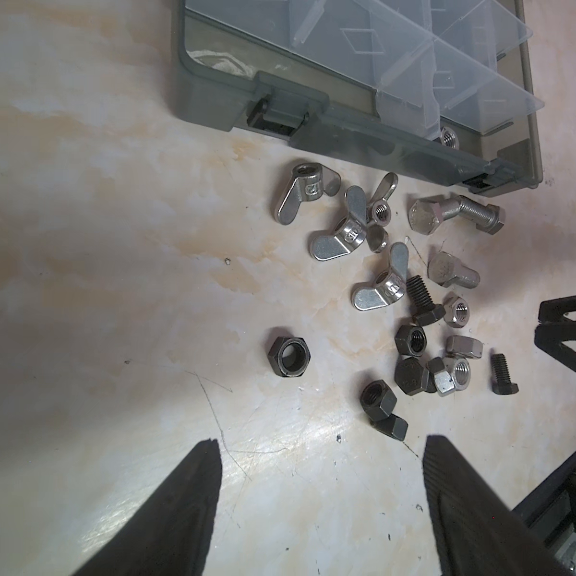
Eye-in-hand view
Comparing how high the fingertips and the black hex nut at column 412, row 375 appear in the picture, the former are lower.
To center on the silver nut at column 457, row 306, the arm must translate right.
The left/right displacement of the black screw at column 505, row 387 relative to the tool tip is 164 millimeters to the right.
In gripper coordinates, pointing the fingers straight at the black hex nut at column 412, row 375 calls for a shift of 65 millimeters to the right and 66 millimeters down.
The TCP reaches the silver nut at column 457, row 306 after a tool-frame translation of 114 millimeters to the right, 49 millimeters down and 161 millimeters forward.
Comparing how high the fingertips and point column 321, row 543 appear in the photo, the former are higher.
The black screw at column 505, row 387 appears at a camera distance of 279 millimeters.
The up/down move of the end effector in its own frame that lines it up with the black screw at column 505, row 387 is 117 millimeters down.
